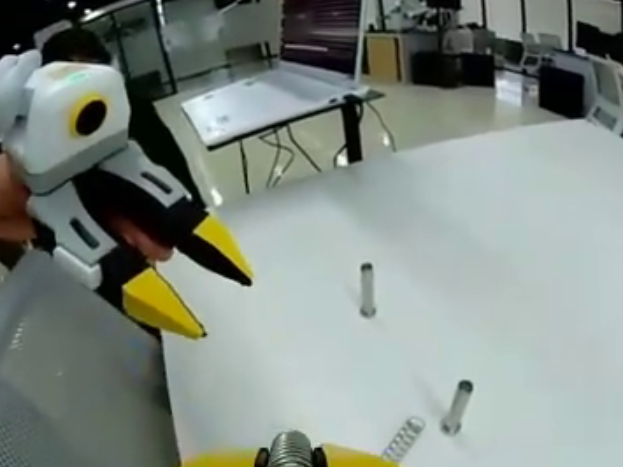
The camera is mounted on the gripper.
Quick check: how far is the spot at pixel (286, 113) from the spot at pixel (585, 281)? I need it in metres.

0.456

How far back from the lens is the spot at pixel (88, 79)? I need it in metres.

0.162

Which object has the greater depth, the spot at pixel (286, 113) or the spot at pixel (307, 309)?

spot at pixel (286, 113)

Camera-to-spot at pixel (162, 174) range? I need it in metres.

0.228

At what distance from the camera does the spot at pixel (409, 323) appear? I need it in metres.

0.343

For this image, is the camera closer to the spot at pixel (585, 281) or not, when compared with the spot at pixel (279, 241)? Answer yes or no.

Yes

